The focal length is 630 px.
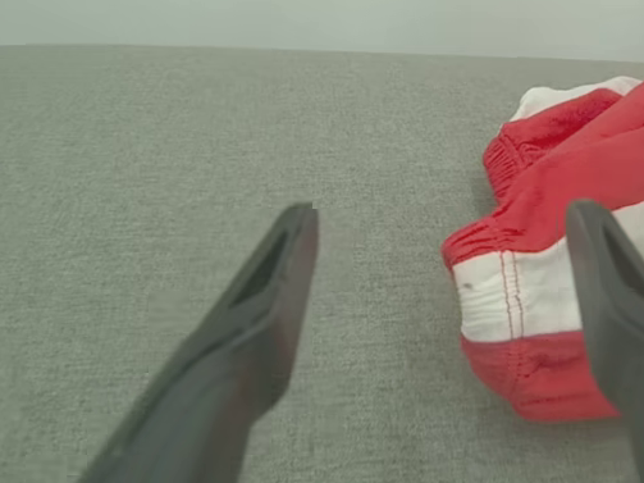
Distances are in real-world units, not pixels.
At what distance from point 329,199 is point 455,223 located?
6.0 cm

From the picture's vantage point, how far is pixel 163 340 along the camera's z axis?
241 millimetres

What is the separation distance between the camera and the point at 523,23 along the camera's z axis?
24.09 inches

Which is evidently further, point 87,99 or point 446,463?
point 87,99

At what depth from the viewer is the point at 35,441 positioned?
21.5 centimetres

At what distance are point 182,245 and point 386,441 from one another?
123mm

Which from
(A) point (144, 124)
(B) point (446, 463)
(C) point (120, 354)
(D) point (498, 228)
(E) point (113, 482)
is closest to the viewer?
(E) point (113, 482)

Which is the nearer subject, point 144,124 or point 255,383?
point 255,383

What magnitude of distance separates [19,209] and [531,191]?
0.23 m

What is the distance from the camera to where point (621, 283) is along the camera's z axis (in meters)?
0.08

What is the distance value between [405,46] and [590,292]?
0.58 metres

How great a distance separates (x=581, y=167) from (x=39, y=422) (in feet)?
0.64

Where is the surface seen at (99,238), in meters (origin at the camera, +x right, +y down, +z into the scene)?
(-0.093, -0.002, 0.284)

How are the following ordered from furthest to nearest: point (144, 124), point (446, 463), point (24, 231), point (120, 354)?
point (144, 124)
point (24, 231)
point (120, 354)
point (446, 463)

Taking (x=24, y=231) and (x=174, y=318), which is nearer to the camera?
(x=174, y=318)

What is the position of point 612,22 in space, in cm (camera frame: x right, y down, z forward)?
(31.1, -23.6, 61.0)

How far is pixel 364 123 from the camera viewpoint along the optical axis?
0.35 meters

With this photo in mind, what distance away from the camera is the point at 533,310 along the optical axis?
0.570 feet

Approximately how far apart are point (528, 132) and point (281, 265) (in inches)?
8.16

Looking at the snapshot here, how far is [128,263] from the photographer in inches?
10.64

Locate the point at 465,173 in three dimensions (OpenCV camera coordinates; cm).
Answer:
(7.4, -3.5, 31.1)

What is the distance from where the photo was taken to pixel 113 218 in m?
0.29

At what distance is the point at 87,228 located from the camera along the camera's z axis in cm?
28.9
